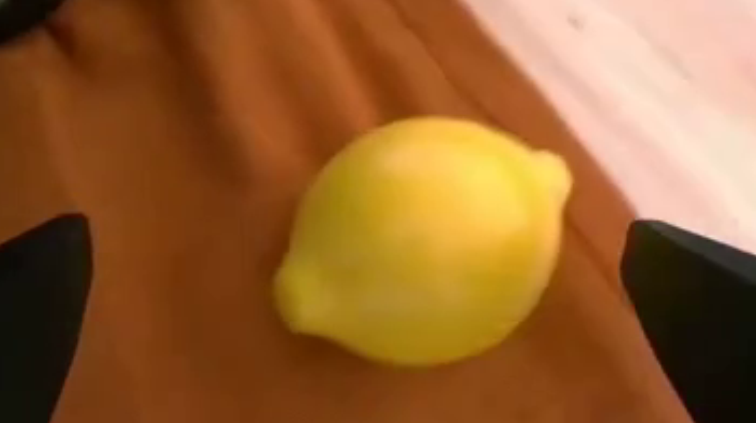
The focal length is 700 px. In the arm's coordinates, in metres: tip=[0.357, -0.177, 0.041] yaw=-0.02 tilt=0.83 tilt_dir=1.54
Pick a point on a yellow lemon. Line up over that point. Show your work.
Yellow lemon: pixel (422, 238)
Going straight down, the gripper lands at: (344, 266)
Offset right in the picture ~ 0.013 m
Offset up in the picture ~ 0.004 m
Picture right, in the arm's axes = (cos(yaw), sin(yaw)) = (cos(-0.02), sin(-0.02)) = (1.000, -0.020)
Picture up, in the arm's axes = (-sin(yaw), cos(yaw)) = (0.020, 1.000)
Move = offset right * picture right + offset up * picture up = 0.013 * (1.000, -0.020) + 0.004 * (0.020, 1.000) = (0.013, 0.004) m
New position = tip + move = (0.357, -0.177) + (0.013, 0.004) = (0.370, -0.173) m
Distance to move = sqrt(0.013**2 + 0.004**2) = 0.014 m
Already lined up (within 0.02 m)? 0.014 < 0.02, so yes
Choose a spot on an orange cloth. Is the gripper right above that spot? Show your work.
Orange cloth: pixel (182, 167)
Going straight down, the gripper lands at: (344, 266)
Offset right in the picture ~ -0.032 m
Offset up in the picture ~ 0.027 m
Picture right, in the arm's axes = (cos(yaw), sin(yaw)) = (cos(-0.02), sin(-0.02)) = (1.000, -0.020)
Picture up, in the arm's axes = (-sin(yaw), cos(yaw)) = (0.020, 1.000)
Move = offset right * picture right + offset up * picture up = -0.032 * (1.000, -0.020) + 0.027 * (0.020, 1.000) = (-0.031, 0.028) m
New position = tip + move = (0.357, -0.177) + (-0.031, 0.028) = (0.326, -0.149) m
Distance to move = sqrt((-0.031)**2 + 0.028**2) = 0.042 m
Lined up (within 0.02 m)? 0.042 >= 0.02, so no
